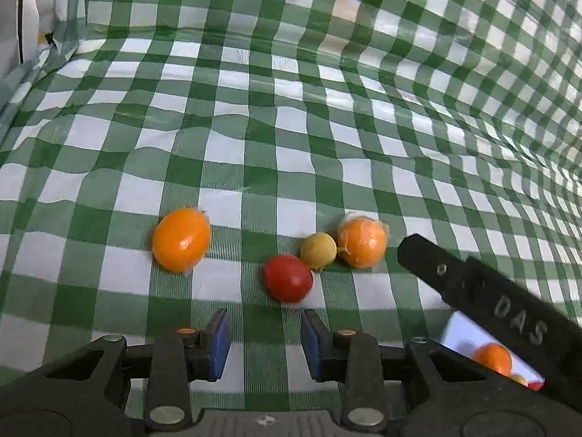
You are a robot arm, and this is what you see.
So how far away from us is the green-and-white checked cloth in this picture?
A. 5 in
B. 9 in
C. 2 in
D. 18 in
D. 18 in
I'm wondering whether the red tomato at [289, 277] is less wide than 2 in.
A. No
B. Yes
B. Yes
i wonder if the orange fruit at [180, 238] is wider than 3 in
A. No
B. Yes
A. No
